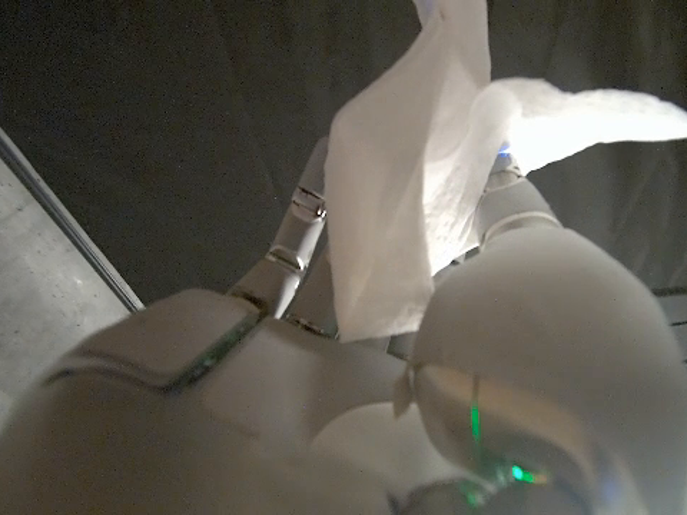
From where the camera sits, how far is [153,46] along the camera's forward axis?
47.7cm

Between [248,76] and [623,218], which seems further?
[623,218]

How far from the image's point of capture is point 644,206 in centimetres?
59.7

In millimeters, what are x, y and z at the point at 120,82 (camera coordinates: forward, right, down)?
(505, -312, -231)

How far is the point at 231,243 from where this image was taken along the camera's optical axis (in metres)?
0.673

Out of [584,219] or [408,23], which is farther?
[584,219]

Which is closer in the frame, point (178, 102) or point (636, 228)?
point (178, 102)

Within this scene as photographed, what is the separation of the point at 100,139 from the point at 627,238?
1.023 metres

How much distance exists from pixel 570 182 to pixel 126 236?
86.0 centimetres

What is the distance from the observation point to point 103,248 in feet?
2.243

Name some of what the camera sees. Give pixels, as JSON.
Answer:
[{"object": "napkin", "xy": [418, 186]}]

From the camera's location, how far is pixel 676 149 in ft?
1.745

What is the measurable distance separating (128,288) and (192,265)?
160 millimetres

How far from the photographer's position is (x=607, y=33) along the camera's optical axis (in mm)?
440

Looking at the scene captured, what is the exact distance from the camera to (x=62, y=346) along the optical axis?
0.725 meters

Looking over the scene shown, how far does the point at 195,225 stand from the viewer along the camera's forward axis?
65.0 centimetres

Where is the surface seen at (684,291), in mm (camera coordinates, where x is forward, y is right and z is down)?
(732, 900, 81)

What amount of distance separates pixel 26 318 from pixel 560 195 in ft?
3.399
